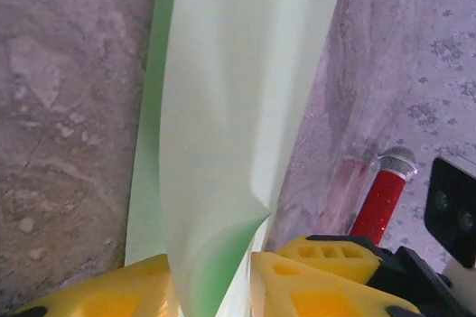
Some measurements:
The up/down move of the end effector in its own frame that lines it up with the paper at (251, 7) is 6 cm up.
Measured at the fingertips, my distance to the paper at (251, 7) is 7 cm.
